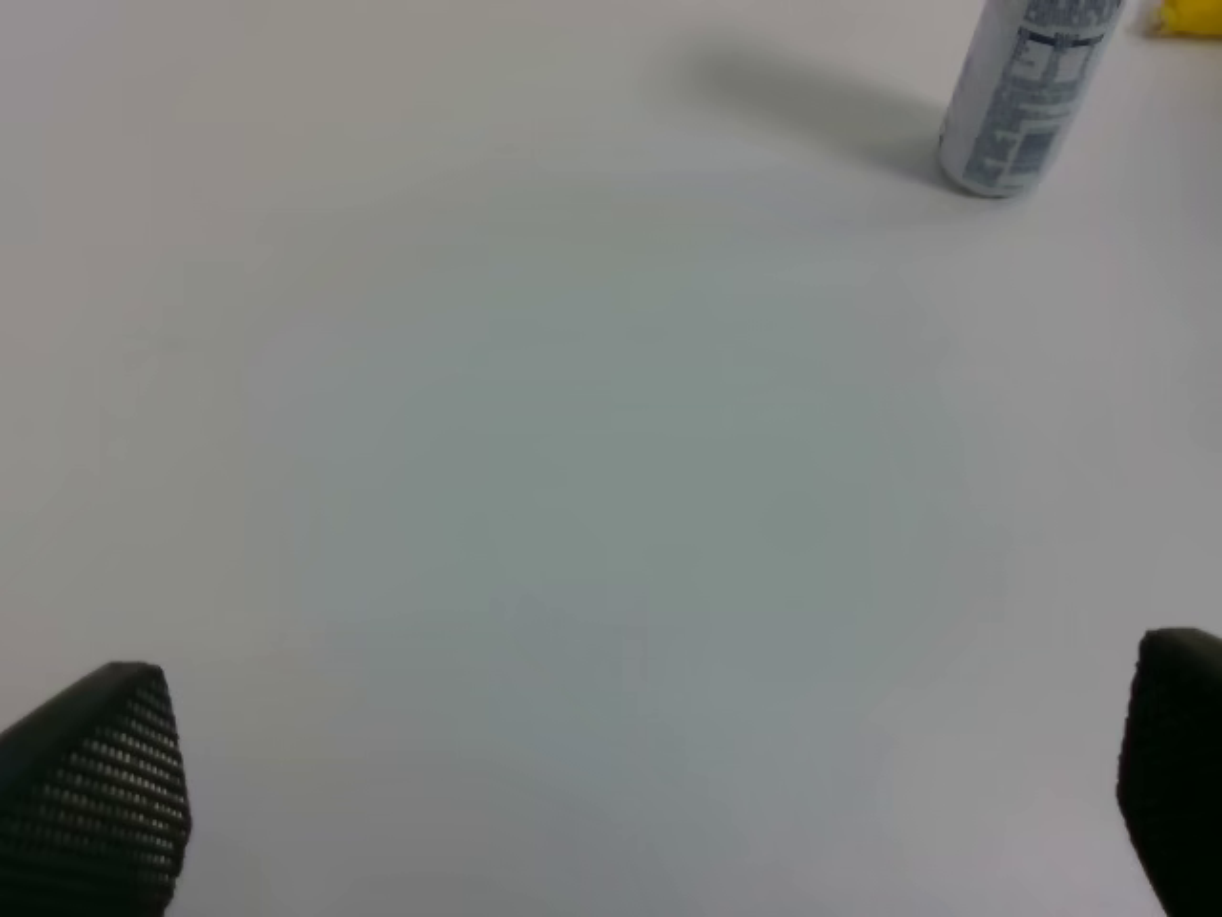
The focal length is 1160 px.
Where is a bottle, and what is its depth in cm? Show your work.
Position in the image: (1037, 48)
Edge pixels: (964, 68), (1078, 107)
Size in pixels = sqrt((1078 - 964)^2 + (107 - 68)^2) = 120 px
Real size: about 4.6 cm
Depth = focal length * real size / size in pixels = 1160 * 4.6 / 120 = 44.5 cm
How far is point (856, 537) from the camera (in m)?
0.40
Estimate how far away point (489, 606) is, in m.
0.38
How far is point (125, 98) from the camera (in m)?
0.51
